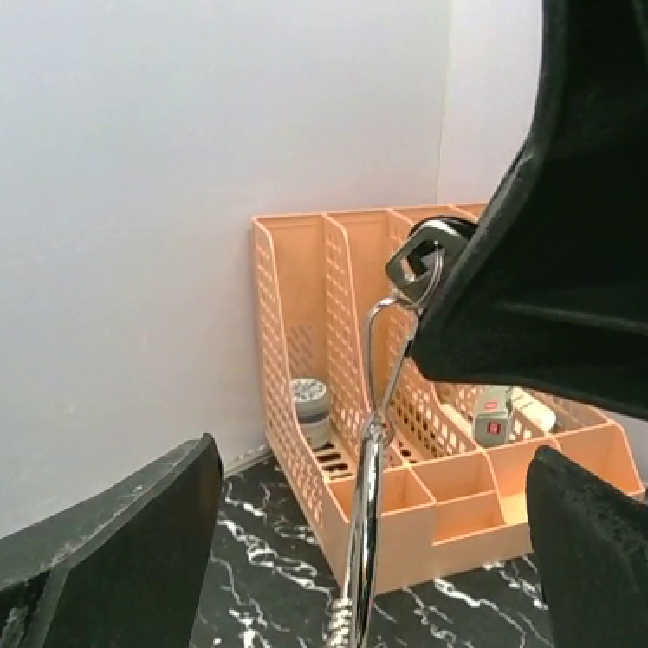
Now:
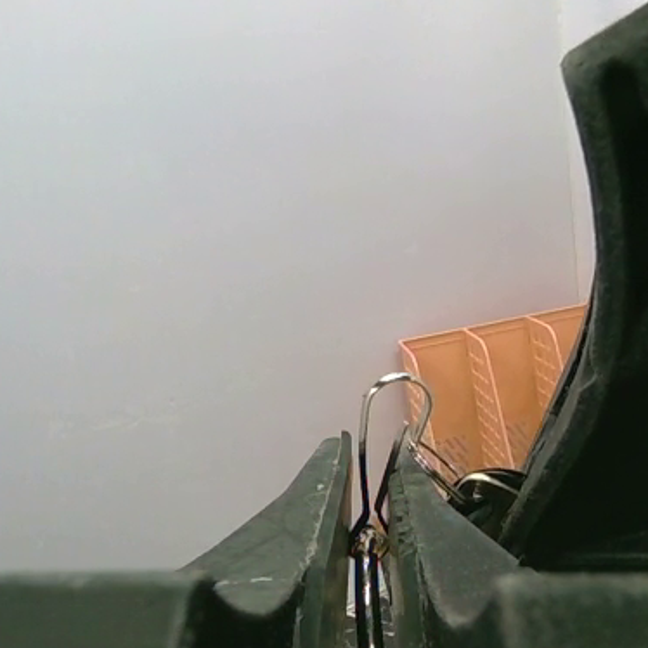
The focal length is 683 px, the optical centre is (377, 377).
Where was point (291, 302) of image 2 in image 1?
[137, 155]
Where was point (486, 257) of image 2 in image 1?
[352, 140]
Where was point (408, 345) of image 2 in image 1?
[263, 223]
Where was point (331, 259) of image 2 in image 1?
[187, 112]
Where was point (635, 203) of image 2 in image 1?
moved
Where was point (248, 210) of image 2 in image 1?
[92, 34]
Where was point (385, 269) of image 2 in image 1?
[246, 135]
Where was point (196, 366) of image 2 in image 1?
[16, 214]
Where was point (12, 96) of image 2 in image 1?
out of view
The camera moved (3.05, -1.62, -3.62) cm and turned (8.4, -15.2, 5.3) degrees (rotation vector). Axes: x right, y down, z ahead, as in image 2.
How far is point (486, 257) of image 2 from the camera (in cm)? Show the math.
In image 1: (352, 140)
Lens distortion: small
With the camera's turn undone = (352, 140) rotated by (-8.4, 15.2, -5.3) degrees = (516, 239)
Parallax in x = 516 - 486 = 30 px
Pixels from centre = 516 - 377 = 139 px
Depth = (focal length * move right - pixels from centre * move ahead) / parallax = (683 * 3.05 - 139 * (-3.62)) / 30 = (2083.15 - (-503.18)) / 30 = 2586.33 / 30 = 86.2 cm
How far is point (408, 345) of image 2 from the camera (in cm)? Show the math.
In image 1: (263, 223)
Lens distortion: small
With the camera's turn undone = (263, 223) rotated by (-8.4, 15.2, -5.3) degrees = (437, 330)
Parallax in x = 437 - 408 = 29 px
Pixels from centre = 437 - 377 = 60 px
Depth = (focal length * move right - pixels from centre * move ahead) / parallax = (683 * 3.05 - 60 * (-3.62)) / 29 = (2083.15 - (-217.2)) / 29 = 2300.35 / 29 = 79.3 cm
